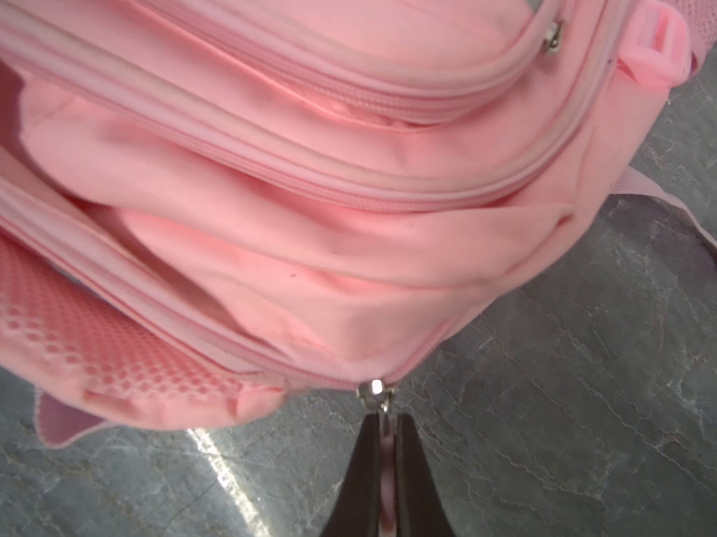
the backpack @ (321,233)–pixel (335,187) distance	0.5 inches
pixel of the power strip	Not found
